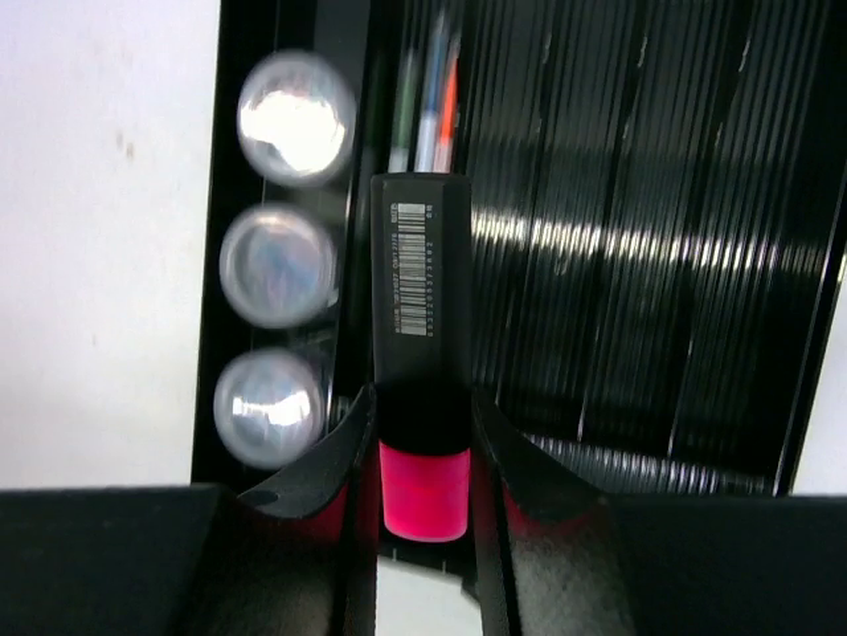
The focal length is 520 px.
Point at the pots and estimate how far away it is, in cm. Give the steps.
Pixel: (275, 265)
Endpoints: (277, 204), (277, 329)
Span in pixels = 329 - 204 = 125 px
Actual span ≈ 6.4 cm
Distance = focal length * actual span / span in pixels = 520 * 6.4 / 125 = 26.6 cm
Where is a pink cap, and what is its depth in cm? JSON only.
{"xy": [425, 494], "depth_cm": 14.0}
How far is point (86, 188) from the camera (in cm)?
34.6
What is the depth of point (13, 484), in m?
0.39
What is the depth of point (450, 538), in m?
0.15
